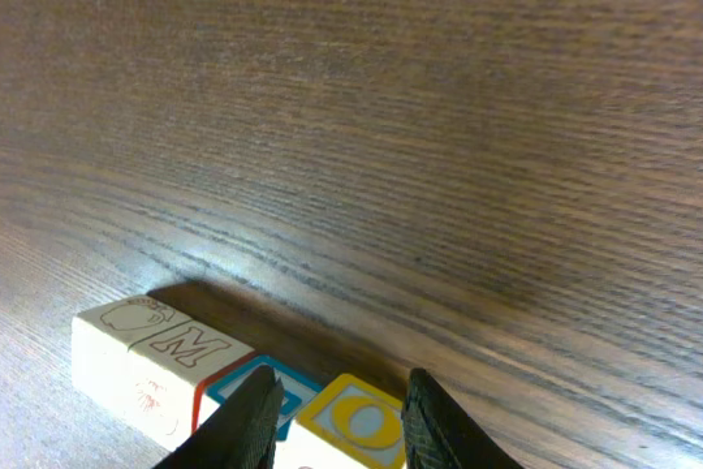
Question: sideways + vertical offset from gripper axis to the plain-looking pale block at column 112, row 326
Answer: It's 80 millimeters left and 20 millimeters down in the gripper's frame.

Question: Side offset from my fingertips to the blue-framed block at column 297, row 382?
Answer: 14 millimeters left, more or less.

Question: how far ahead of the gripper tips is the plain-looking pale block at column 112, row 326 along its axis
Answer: 48 millimeters or so.

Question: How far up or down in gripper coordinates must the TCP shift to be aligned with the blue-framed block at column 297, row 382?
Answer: In the gripper's frame, the vertical correction needed to align with the blue-framed block at column 297, row 382 is 31 millimeters down.

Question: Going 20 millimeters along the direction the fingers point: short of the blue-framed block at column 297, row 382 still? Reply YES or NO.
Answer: YES

